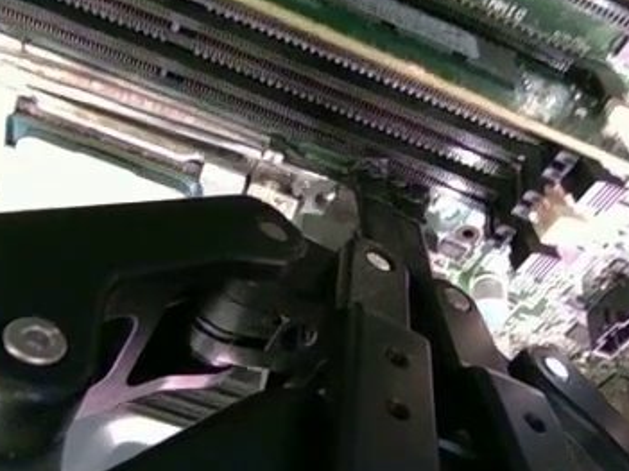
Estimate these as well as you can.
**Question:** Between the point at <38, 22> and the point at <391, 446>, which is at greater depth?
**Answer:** the point at <38, 22>

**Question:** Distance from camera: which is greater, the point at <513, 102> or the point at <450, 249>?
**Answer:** the point at <450, 249>

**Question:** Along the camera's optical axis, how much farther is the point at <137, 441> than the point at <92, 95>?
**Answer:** 9.7 centimetres

